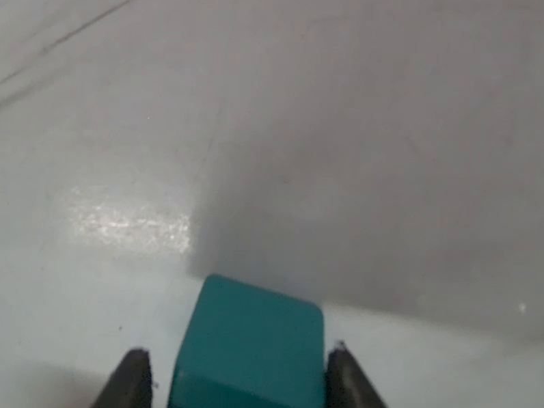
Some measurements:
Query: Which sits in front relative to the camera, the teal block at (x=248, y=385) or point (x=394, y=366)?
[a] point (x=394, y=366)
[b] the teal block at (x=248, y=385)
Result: b
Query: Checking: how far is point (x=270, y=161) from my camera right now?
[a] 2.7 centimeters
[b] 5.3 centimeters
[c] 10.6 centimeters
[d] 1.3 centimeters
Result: c
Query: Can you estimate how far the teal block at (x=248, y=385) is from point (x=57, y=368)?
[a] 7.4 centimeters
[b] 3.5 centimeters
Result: a
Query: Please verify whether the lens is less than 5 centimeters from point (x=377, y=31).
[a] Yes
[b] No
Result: b
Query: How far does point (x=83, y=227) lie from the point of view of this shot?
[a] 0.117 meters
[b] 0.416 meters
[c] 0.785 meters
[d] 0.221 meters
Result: a
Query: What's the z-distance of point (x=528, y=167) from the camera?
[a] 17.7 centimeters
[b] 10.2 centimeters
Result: b
